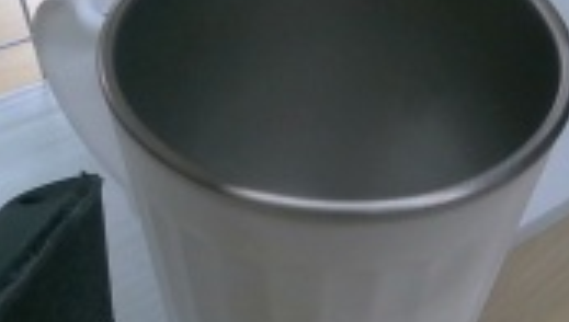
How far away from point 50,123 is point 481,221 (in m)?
0.19

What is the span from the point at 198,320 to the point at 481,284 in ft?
0.18

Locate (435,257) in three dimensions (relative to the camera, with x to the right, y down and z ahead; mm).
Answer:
(24, 16, 114)

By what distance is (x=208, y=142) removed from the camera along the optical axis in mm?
172

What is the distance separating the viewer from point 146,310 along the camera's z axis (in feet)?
0.69

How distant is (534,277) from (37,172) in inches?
6.76

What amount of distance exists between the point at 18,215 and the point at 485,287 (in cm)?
9.1

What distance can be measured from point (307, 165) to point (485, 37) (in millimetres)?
56

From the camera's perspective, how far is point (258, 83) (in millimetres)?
177

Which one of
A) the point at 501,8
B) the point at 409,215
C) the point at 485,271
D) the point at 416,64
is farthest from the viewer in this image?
the point at 416,64

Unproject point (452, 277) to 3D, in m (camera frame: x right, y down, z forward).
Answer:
(0.029, 0.020, 0.122)

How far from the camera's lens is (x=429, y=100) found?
174 millimetres

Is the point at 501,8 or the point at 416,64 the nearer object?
the point at 501,8

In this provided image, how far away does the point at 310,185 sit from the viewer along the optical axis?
187mm

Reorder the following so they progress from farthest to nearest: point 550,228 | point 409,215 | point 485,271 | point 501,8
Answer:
1. point 550,228
2. point 501,8
3. point 485,271
4. point 409,215

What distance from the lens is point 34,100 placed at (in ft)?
0.89

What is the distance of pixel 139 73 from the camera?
0.14 meters

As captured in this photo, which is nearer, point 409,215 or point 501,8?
point 409,215

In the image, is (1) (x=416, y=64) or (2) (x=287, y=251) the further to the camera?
(1) (x=416, y=64)

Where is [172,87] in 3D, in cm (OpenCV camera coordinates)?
(-2.5, -1.6, 16.0)

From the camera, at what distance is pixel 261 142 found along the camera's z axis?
0.18 meters

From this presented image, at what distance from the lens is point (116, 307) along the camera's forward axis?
0.21 meters

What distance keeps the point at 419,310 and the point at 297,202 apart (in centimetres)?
3.7
